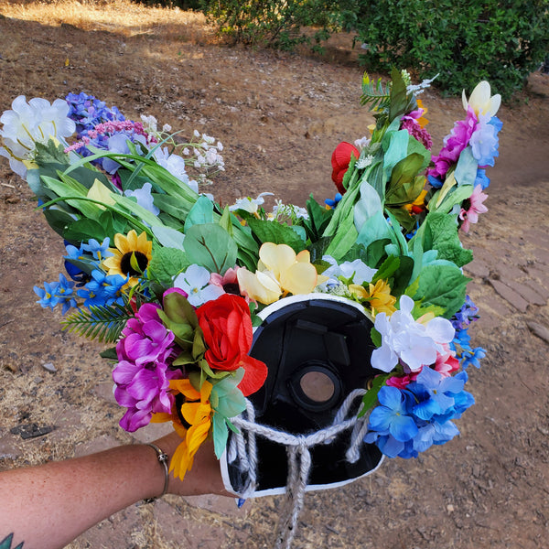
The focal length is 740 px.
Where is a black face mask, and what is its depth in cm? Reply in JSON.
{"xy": [310, 384], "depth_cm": 84.1}
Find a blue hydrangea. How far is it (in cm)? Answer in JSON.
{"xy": [418, 414], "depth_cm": 74.6}
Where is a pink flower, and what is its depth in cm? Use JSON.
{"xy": [144, 368], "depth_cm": 73.4}
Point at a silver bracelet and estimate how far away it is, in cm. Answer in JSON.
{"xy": [164, 463], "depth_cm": 94.5}
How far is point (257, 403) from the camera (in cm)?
82.8
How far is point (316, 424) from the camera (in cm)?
83.9
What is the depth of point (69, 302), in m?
0.866
